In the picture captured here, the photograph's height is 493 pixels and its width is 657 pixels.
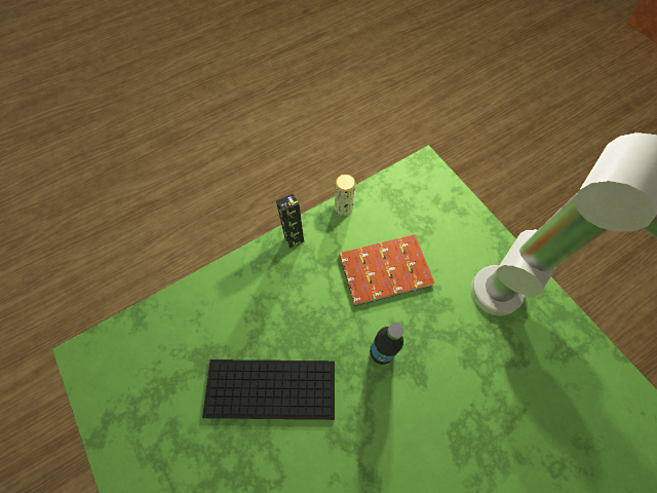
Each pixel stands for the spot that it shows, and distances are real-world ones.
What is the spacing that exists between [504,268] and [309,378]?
1.650ft

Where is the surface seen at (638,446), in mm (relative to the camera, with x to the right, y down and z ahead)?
(691, 446, 878)

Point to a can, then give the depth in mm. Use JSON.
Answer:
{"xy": [344, 194], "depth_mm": 1027}

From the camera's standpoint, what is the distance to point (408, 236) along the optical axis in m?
1.078

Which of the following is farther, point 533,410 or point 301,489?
point 533,410

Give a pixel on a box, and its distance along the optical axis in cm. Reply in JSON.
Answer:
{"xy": [291, 220], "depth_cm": 96.0}

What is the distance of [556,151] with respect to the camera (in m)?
2.329

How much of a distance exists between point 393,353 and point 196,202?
1679mm

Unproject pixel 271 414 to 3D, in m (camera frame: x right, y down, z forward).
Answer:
(-0.130, 0.382, 0.894)

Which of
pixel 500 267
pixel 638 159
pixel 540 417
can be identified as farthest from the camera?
pixel 540 417

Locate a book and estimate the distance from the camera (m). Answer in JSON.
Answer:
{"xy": [385, 269], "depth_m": 1.037}

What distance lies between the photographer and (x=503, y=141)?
2.363 metres

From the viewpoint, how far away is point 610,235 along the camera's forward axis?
2091 mm

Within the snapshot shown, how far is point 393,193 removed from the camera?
116.3 cm

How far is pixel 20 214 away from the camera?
2.159m

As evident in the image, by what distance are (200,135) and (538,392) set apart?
219.2 cm

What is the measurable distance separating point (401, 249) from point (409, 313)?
0.174 meters

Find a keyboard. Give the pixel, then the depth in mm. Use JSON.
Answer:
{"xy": [270, 389], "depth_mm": 915}

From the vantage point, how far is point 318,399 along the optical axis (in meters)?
0.907

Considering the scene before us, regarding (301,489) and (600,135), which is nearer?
(301,489)

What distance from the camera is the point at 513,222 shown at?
2.127 meters
